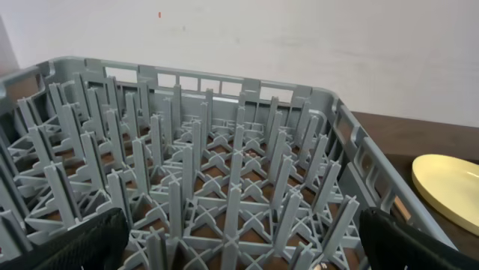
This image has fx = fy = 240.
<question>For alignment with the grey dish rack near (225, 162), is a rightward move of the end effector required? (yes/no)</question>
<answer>no</answer>
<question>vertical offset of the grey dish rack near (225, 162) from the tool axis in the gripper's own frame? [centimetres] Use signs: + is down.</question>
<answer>13.0</answer>
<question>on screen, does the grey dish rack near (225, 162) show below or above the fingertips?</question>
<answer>above</answer>
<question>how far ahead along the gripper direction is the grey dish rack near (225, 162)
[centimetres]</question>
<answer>24.8</answer>
